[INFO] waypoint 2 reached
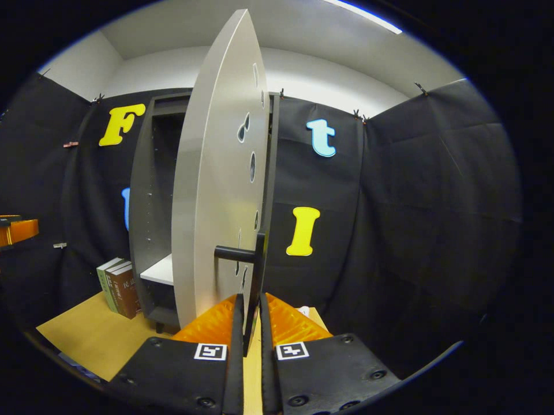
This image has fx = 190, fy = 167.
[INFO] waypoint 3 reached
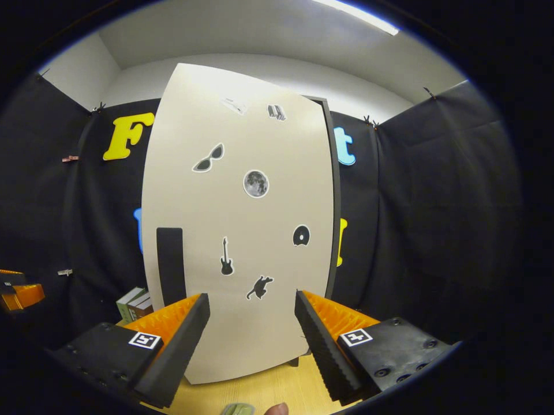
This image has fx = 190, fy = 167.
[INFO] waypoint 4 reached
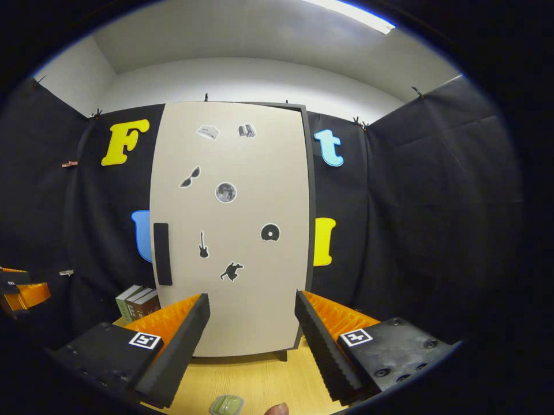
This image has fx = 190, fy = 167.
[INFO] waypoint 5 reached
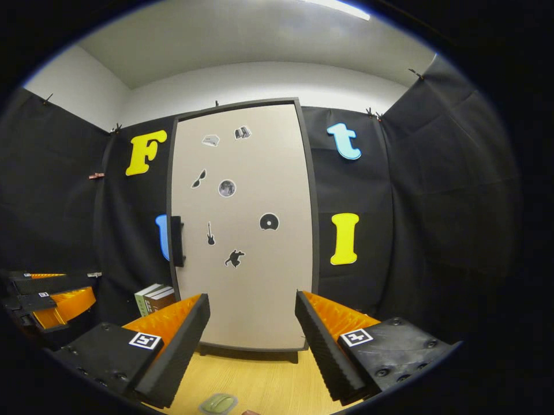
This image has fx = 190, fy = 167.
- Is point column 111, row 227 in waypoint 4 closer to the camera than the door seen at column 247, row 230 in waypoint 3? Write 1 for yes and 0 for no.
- 0
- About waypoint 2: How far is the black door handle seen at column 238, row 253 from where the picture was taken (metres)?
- 0.134 meters.
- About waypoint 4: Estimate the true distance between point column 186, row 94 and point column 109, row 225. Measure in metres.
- 0.917 meters.
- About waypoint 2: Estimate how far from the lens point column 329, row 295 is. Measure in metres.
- 1.108 meters.
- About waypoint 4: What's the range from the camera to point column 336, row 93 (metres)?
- 1.204 meters.
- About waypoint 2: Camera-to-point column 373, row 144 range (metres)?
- 0.997 meters.
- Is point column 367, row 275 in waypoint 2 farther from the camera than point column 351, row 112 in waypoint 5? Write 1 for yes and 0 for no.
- 0
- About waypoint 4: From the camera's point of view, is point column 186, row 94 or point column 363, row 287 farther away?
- Point column 363, row 287.
